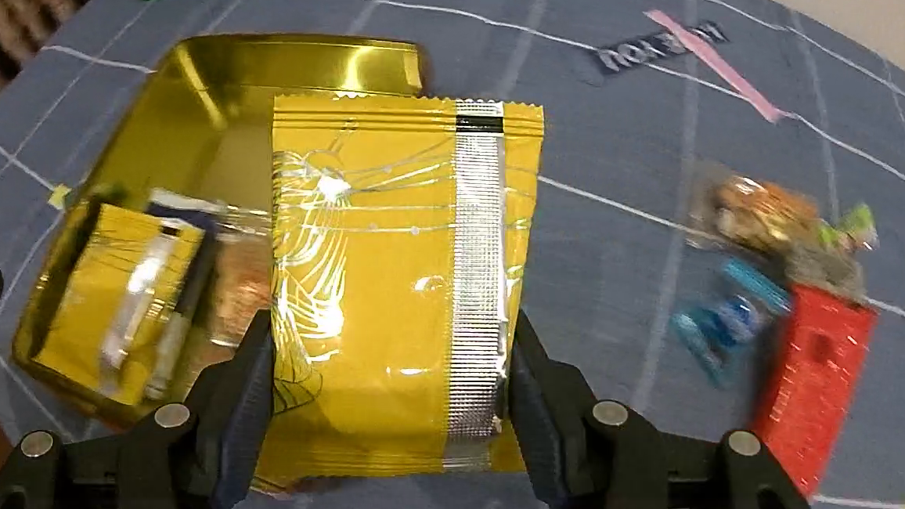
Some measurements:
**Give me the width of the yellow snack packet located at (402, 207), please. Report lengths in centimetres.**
5.7

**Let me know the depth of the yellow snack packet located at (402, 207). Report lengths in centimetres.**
11.5

